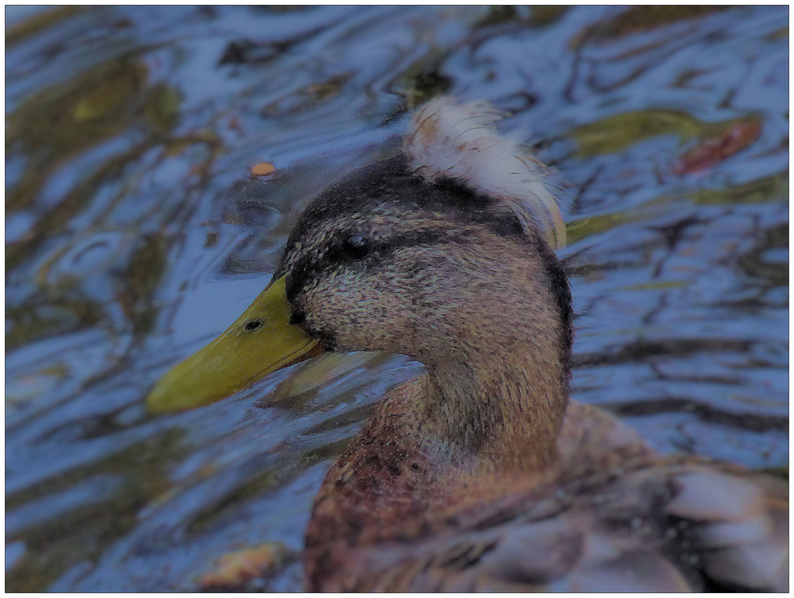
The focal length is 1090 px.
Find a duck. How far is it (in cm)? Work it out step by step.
Location: (475, 391)
Edge pixels: (303, 210), (665, 587)
Apparent size = sqrt((665 - 303)^2 + (587 - 210)^2) = 523 px
Real size ≈ 15.0 cm
Distance = focal length * real size / apparent size = 1090 * 15.0 / 523 = 31.3 cm
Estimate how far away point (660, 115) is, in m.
0.349
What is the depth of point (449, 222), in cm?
29.2
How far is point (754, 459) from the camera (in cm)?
33.5
